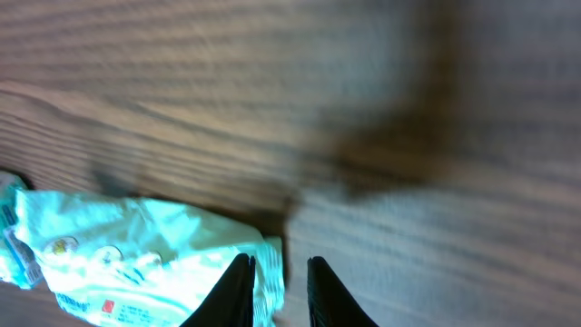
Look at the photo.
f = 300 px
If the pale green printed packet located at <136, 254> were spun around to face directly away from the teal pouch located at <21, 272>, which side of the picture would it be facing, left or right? right
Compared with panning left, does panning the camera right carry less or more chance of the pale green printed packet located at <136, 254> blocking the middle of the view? less
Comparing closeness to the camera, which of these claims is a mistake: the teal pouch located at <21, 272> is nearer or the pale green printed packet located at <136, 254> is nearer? the teal pouch is nearer
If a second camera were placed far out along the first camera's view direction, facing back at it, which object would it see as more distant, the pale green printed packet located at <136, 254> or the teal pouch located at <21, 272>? the pale green printed packet
